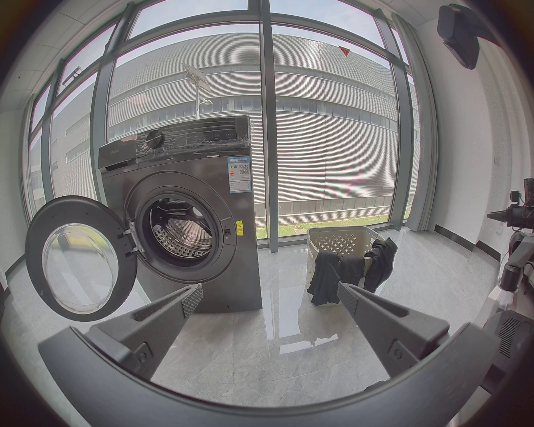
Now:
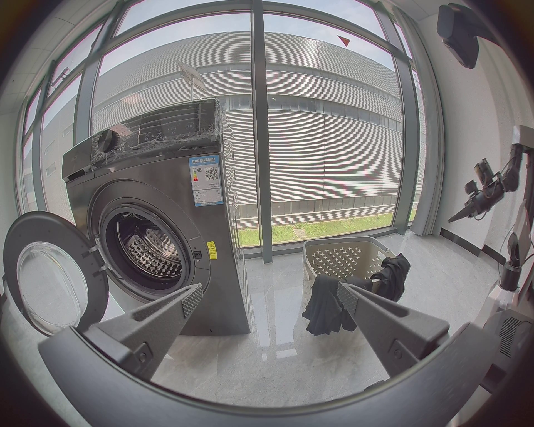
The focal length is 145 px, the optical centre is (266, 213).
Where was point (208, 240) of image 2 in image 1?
[237, 219]
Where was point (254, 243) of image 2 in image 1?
[262, 237]
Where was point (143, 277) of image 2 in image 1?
[171, 257]
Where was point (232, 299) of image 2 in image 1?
[251, 273]
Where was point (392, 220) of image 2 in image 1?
[388, 217]
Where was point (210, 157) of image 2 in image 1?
[243, 157]
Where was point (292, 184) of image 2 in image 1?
[296, 182]
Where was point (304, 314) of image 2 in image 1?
[308, 290]
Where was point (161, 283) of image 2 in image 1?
[188, 262]
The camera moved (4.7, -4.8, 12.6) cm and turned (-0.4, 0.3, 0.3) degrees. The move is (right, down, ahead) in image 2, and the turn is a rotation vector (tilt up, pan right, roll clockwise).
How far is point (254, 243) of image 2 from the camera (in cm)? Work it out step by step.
Same point in image 1: (262, 237)
Lens distortion: small
Corrected for the turn = (262, 237) rotated by (0.4, -0.3, -0.3) degrees = (261, 236)
Disparity in x = 261 − 254 = 7 px, too small to triangulate
Estimated depth ≈ 109.0 cm
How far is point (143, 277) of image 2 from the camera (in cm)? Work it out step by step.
Same point in image 1: (171, 257)
Lens distortion: too large to triangulate
Estimated depth ≈ 41.2 cm
